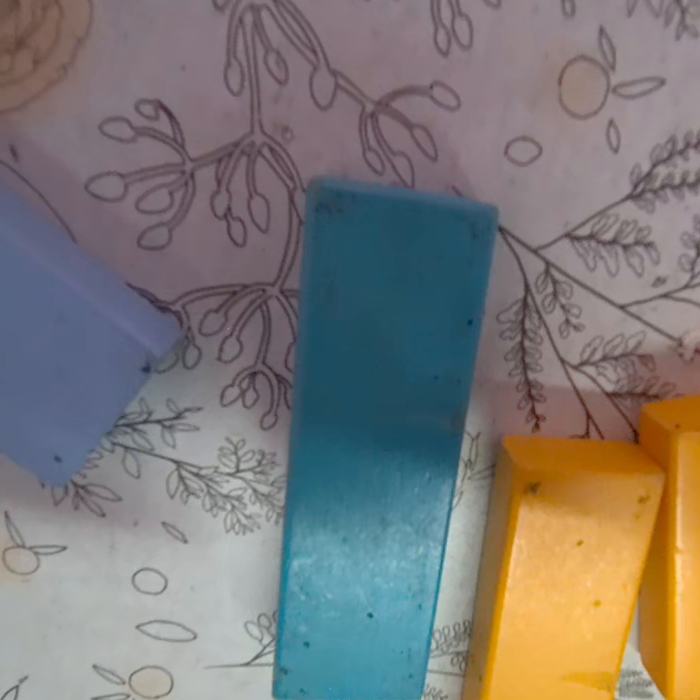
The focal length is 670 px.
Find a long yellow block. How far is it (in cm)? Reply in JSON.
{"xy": [579, 494], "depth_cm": 12.0}
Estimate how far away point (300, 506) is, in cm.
11.3
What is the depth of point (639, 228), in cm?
12.0
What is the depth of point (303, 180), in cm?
10.9
